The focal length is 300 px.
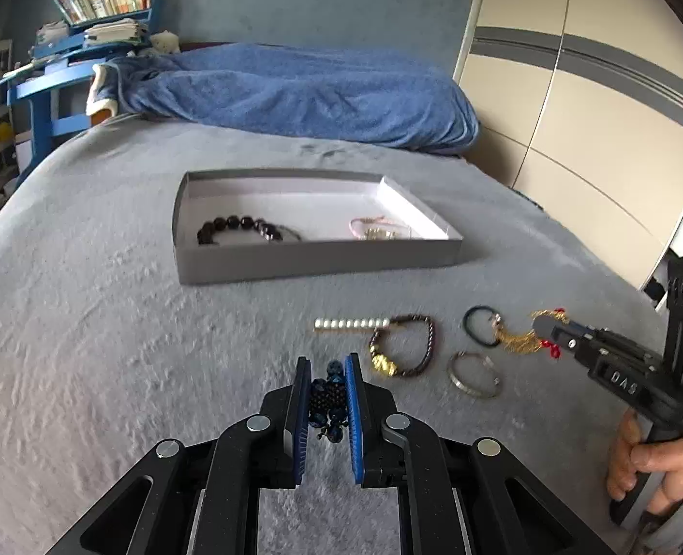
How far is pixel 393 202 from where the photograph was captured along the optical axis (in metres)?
0.428

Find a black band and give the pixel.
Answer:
(480, 323)

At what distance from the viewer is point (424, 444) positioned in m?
0.063

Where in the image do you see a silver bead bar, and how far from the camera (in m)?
[350, 323], 0.219 m

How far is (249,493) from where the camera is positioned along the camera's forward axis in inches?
1.90

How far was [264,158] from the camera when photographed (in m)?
0.515

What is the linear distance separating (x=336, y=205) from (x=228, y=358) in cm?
27.4

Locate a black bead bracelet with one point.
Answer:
[235,223]

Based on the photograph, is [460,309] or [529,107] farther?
[529,107]

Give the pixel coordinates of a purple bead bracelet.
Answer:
(405, 346)

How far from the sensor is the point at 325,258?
0.252m

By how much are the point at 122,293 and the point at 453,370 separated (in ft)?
0.870

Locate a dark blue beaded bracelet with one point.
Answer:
(328, 398)

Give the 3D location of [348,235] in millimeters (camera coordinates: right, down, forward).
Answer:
(9, -47, 334)

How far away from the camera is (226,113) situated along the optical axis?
2.534ft

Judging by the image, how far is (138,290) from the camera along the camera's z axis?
197 mm

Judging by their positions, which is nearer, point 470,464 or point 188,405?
point 470,464

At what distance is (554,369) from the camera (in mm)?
226

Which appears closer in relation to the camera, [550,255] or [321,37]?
[550,255]

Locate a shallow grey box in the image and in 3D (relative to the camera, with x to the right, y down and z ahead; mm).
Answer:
(319, 263), at (-19, -12, 253)

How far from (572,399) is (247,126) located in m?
0.977

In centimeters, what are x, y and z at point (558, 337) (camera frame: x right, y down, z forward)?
(16.3, 4.2, 17.6)

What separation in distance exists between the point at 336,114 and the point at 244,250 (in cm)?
82.8
